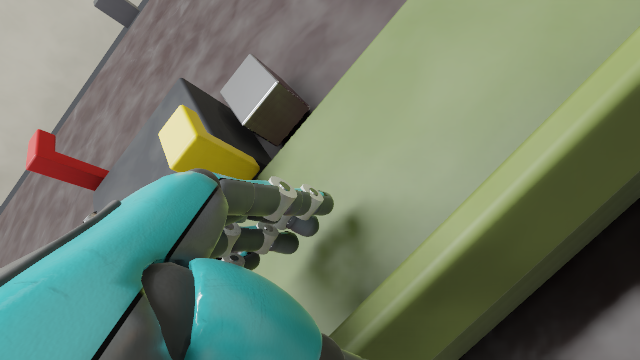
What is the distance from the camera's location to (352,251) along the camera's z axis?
0.144m

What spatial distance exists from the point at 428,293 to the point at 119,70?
66.9cm

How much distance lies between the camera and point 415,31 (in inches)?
6.52

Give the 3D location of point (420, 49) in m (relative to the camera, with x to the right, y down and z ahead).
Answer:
(0.045, -0.058, 0.160)

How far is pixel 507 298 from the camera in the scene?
13.1cm

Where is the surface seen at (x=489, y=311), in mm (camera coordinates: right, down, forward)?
(61, 47, 130)

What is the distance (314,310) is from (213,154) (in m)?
0.088

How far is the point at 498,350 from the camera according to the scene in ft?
0.491

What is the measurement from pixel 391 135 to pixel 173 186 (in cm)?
10.1

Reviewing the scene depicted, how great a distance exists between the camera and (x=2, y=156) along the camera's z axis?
4.404 metres

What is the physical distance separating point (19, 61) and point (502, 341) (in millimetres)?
5251

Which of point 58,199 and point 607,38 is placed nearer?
point 607,38

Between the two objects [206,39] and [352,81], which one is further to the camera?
[206,39]

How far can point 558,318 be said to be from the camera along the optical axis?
0.464 feet

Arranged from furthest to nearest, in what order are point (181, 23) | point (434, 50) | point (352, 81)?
point (181, 23), point (352, 81), point (434, 50)

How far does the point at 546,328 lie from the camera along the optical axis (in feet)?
0.468

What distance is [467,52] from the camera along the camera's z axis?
14.5 cm

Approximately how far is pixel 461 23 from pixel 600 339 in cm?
13.3

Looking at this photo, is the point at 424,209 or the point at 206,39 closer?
the point at 424,209

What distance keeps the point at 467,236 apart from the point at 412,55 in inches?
3.95

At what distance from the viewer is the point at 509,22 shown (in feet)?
0.454

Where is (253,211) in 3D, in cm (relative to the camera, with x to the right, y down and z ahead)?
(-1.9, 0.9, 10.2)

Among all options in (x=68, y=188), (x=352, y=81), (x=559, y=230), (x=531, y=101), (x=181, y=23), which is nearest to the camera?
(x=559, y=230)
